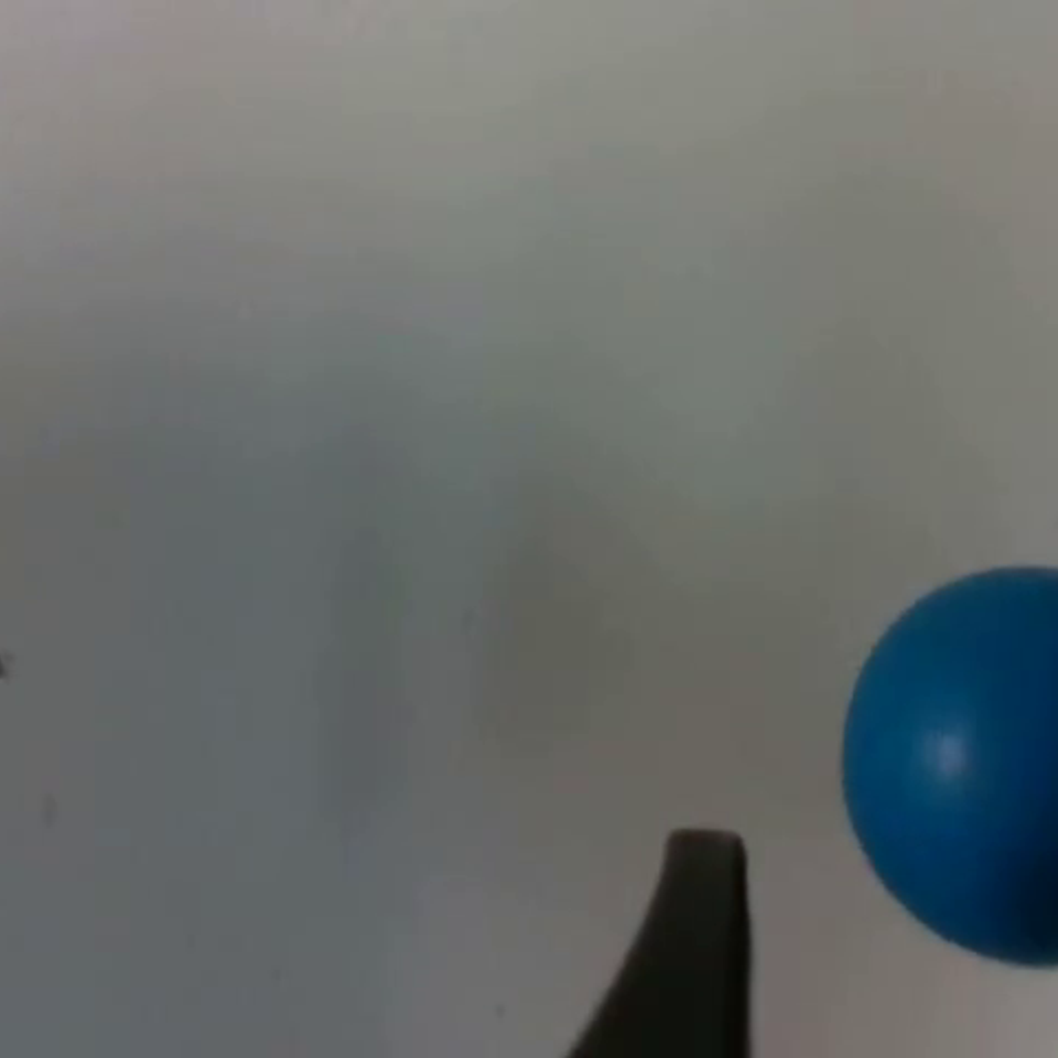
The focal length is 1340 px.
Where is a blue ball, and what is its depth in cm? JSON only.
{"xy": [1039, 761], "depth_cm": 14.6}
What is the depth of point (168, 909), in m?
0.204
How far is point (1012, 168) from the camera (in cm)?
18.2
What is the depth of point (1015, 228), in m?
0.182
